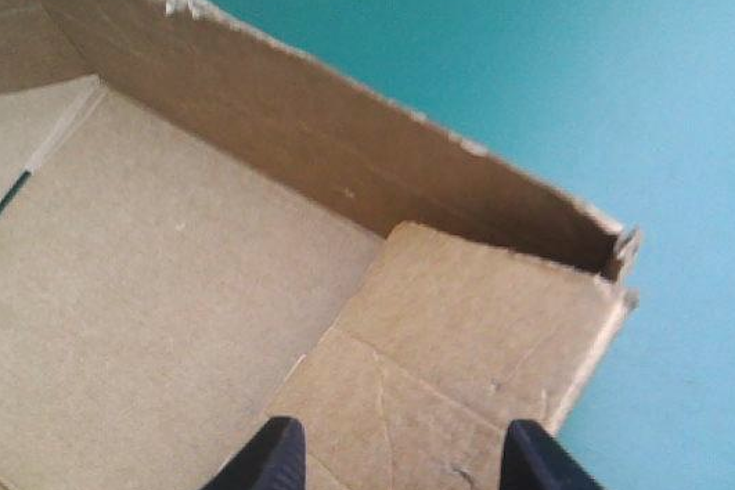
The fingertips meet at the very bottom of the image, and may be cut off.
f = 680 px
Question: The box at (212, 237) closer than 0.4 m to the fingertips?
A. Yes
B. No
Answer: A

